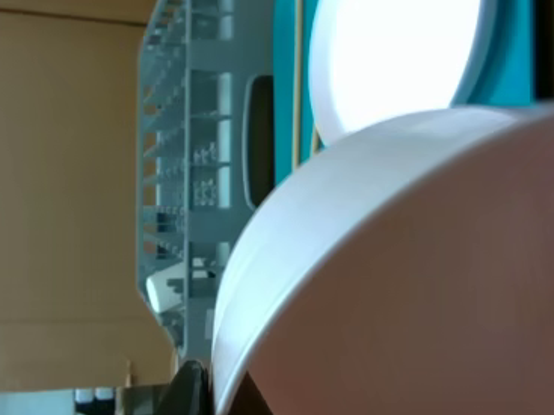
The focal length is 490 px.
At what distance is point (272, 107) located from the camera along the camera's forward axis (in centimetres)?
56.5

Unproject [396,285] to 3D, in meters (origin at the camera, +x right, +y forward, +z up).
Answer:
(0.029, 0.125, -0.019)

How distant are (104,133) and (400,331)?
1002 millimetres

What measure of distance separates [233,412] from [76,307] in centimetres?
103.2

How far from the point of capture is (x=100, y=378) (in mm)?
1008

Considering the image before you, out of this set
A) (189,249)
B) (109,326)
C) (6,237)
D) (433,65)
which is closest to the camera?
(433,65)

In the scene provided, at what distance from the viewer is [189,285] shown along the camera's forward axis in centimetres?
52.9

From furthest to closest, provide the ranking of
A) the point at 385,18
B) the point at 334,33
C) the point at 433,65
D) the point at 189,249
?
1. the point at 189,249
2. the point at 334,33
3. the point at 385,18
4. the point at 433,65

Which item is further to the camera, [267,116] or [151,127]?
[151,127]

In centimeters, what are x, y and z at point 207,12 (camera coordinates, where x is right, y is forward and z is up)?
(-7.7, 53.6, 21.5)

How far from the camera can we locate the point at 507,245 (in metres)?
0.133

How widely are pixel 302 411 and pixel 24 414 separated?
3615mm

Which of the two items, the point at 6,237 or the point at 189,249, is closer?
the point at 189,249

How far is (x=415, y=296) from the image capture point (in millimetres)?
129

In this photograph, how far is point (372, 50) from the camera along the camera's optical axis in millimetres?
375

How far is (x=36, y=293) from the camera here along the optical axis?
965mm

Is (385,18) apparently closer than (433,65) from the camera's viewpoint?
No

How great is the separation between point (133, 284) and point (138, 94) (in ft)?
1.340

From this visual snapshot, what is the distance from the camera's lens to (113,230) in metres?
1.032

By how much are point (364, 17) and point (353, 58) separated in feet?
0.100

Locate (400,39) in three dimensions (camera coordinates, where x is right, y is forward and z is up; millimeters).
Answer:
(82, 345, 113)

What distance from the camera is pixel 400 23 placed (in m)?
0.345

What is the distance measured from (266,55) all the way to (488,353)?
47.0cm
